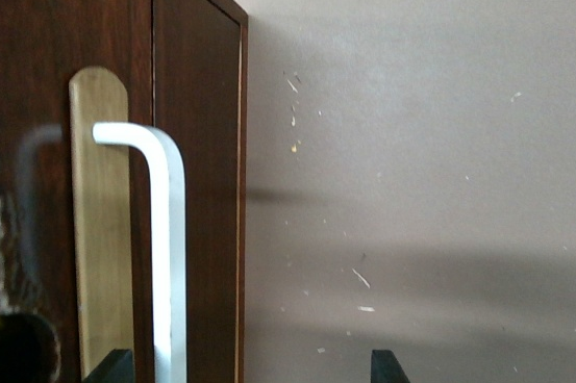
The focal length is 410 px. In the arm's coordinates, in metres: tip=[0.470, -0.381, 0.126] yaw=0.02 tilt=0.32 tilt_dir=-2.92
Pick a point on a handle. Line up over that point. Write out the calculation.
Handle: pixel (160, 151)
Spot straight below the gripper: (321, 269)
Error right in the image ~ -0.023 m
Error up in the image ~ 0.086 m
Image right, in the arm's axes = (cos(yaw), sin(yaw)) = (cos(0.02), sin(0.02)) = (1.000, 0.020)
Image up, in the arm's axes = (-sin(yaw), cos(yaw)) = (-0.020, 1.000)
Move = error right * image right + error up * image up = -0.023 * (1.000, 0.020) + 0.086 * (-0.020, 1.000) = (-0.025, 0.086) m
Goal = tip + move = (0.470, -0.381) + (-0.025, 0.086) = (0.445, -0.295) m
Length of the move = sqrt((-0.025)**2 + 0.086**2) = 0.090 m
Already lined up (within 0.02 m)? 0.090 >= 0.02, so no
